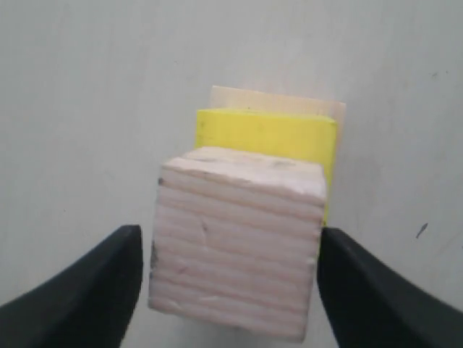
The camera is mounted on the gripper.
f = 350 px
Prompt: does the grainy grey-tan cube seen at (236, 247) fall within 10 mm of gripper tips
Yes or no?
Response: No

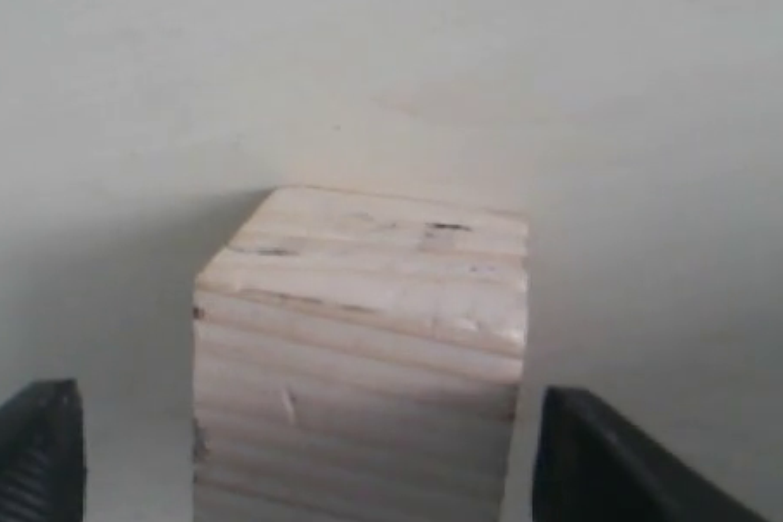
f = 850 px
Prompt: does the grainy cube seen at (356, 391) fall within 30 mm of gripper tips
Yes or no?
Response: Yes

